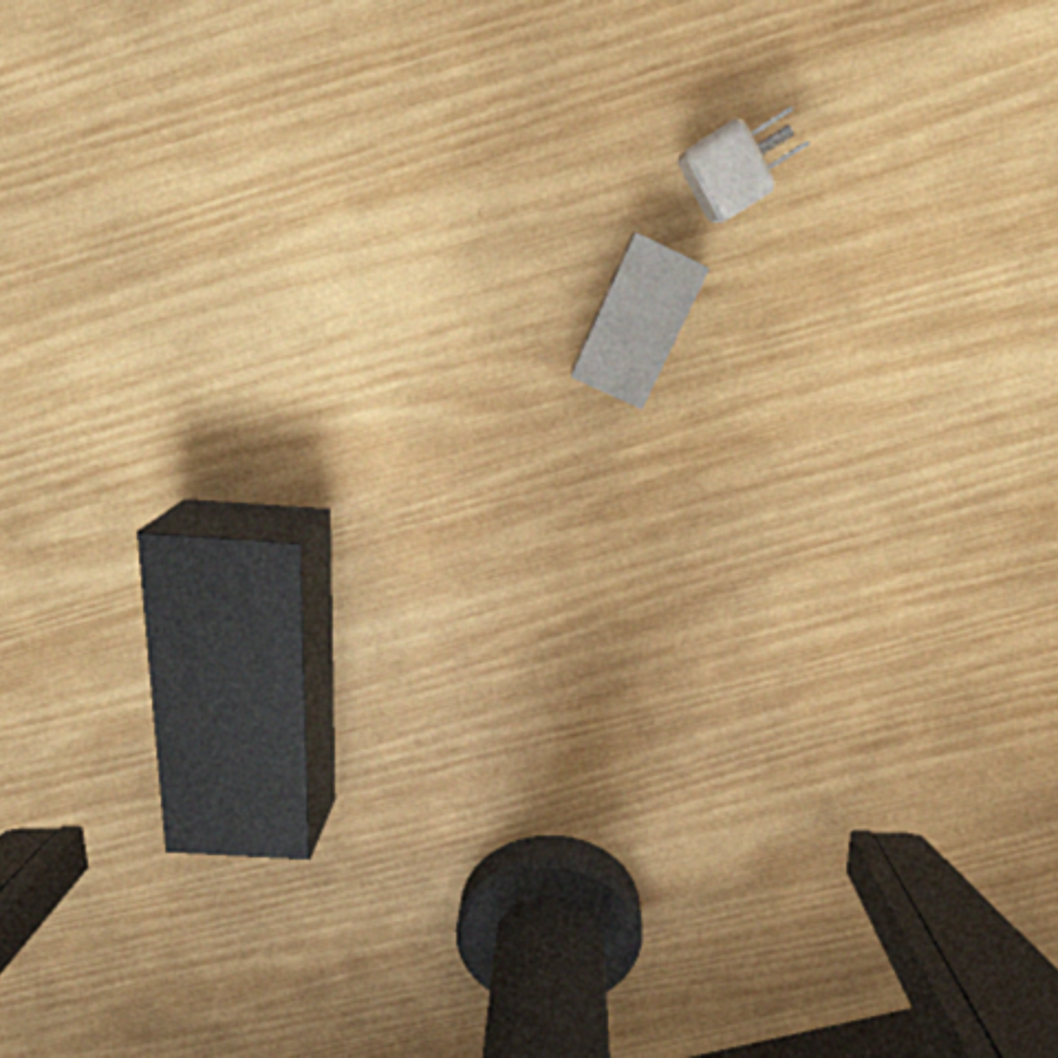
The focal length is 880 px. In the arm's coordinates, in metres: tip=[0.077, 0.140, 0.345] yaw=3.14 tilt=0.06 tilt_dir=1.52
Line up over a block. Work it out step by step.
Block: pixel (638, 320)
Spot straight below the gripper: (542, 405)
Gap right in the picture ~ 0.036 m
Gap up in the picture ~ 0.036 m
Picture right, in the arm's axes = (cos(yaw), sin(yaw)) = (cos(3.14), sin(3.14)) = (-1.000, 0.002)
Picture up, in the arm's axes = (-sin(yaw), cos(yaw)) = (-0.002, -1.000)
Move = gap right * picture right + gap up * picture up = 0.036 * (-1.000, 0.002) + 0.036 * (-0.002, -1.000) = (-0.036, -0.036) m
Goal = tip + move = (0.077, 0.140) + (-0.036, -0.036) = (0.041, 0.104) m
Distance to move = sqrt((-0.036)**2 + (-0.036)**2) = 0.051 m
Already lined up (within 0.02 m)? 0.051 >= 0.02, so no
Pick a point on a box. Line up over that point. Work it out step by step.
Box: pixel (241, 675)
Spot straight below the gripper: (542, 405)
Gap right in the picture ~ -0.116 m
Gap up in the picture ~ -0.101 m
Picture right, in the arm's axes = (cos(yaw), sin(yaw)) = (cos(3.14), sin(3.14)) = (-1.000, 0.002)
Picture up, in the arm's axes = (-sin(yaw), cos(yaw)) = (-0.002, -1.000)
Move = gap right * picture right + gap up * picture up = -0.116 * (-1.000, 0.002) + (-0.101) * (-0.002, -1.000) = (0.116, 0.101) m
Goal = tip + move = (0.077, 0.140) + (0.116, 0.101) = (0.193, 0.241) m
Distance to move = sqrt(0.116**2 + 0.101**2) = 0.154 m
Already lined up (within 0.02 m)? 0.154 >= 0.02, so no
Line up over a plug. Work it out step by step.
Plug: pixel (732, 166)
Spot straight below the gripper: (542, 405)
Gap right in the picture ~ 0.067 m
Gap up in the picture ~ 0.089 m
Picture right, in the arm's axes = (cos(yaw), sin(yaw)) = (cos(3.14), sin(3.14)) = (-1.000, 0.002)
Picture up, in the arm's axes = (-sin(yaw), cos(yaw)) = (-0.002, -1.000)
Move = gap right * picture right + gap up * picture up = 0.067 * (-1.000, 0.002) + 0.089 * (-0.002, -1.000) = (-0.067, -0.089) m
Goal = tip + move = (0.077, 0.140) + (-0.067, -0.089) = (0.010, 0.051) m
Distance to move = sqrt((-0.067)**2 + (-0.089)**2) = 0.111 m
Already lined up (within 0.02 m)? 0.111 >= 0.02, so no
